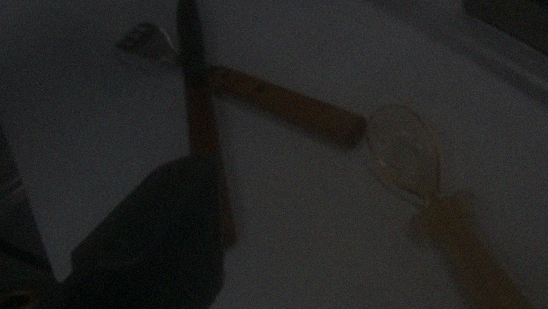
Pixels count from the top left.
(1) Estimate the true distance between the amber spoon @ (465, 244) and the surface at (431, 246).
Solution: Straight line: 2.0cm.
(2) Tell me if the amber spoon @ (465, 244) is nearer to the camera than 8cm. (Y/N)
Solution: N
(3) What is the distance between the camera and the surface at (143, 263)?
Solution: The surface at (143, 263) sits about 6.9cm away.
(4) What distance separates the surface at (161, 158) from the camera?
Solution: 28.9cm or so.
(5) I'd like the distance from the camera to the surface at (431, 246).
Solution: Roughly 20.3cm.
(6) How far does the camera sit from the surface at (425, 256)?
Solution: About 20.1cm from the camera.
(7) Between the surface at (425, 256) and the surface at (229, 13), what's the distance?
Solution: 21.3cm
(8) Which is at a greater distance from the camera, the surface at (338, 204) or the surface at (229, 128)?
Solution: The surface at (229, 128) is farther.
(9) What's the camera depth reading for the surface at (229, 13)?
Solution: About 34.7cm from the camera.
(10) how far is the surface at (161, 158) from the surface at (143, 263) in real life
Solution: It comes to 22.5cm.
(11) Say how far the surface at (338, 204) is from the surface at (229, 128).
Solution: 8.1cm or so.
